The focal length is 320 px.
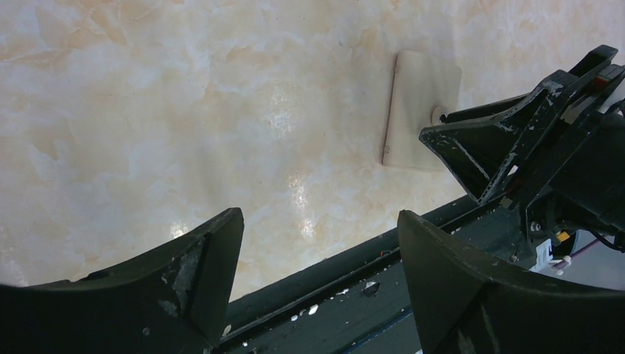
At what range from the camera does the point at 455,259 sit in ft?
0.283

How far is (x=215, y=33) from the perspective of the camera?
21.6 cm

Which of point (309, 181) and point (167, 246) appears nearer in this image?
point (167, 246)

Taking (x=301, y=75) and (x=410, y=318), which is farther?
(x=410, y=318)

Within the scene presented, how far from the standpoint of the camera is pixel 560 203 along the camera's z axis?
43.7 cm

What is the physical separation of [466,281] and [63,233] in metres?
0.220

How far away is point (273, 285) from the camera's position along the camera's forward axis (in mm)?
264

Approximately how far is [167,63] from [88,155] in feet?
0.246

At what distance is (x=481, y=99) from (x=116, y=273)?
0.379 metres

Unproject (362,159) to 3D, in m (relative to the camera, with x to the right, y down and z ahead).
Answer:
(0.041, -0.016, 0.288)

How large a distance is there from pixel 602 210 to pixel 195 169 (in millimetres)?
259

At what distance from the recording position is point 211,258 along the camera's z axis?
107mm

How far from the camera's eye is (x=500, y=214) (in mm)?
399

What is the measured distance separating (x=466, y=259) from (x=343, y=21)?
0.231 m

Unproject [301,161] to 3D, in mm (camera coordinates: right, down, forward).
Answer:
(-13, -12, 259)

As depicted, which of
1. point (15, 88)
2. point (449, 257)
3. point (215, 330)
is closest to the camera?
point (449, 257)

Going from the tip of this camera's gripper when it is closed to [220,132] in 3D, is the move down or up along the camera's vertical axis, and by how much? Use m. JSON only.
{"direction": "up", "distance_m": 0.051}

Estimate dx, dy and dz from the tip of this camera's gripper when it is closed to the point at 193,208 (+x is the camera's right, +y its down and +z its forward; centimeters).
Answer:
(-8.7, 0.3, 7.4)

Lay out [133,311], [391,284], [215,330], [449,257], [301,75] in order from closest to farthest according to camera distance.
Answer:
[133,311]
[449,257]
[215,330]
[301,75]
[391,284]

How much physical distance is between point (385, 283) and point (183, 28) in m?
0.281

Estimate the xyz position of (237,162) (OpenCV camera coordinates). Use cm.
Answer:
(-5.9, -1.1, 23.4)

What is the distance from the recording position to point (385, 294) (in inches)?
12.65

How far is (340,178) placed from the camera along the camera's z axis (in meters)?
0.279

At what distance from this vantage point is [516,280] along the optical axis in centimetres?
6.8

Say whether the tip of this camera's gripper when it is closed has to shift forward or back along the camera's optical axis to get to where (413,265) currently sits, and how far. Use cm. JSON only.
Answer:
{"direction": "back", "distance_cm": 3.0}

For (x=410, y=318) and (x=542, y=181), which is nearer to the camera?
(x=542, y=181)

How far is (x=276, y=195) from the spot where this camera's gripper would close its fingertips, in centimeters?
10.8
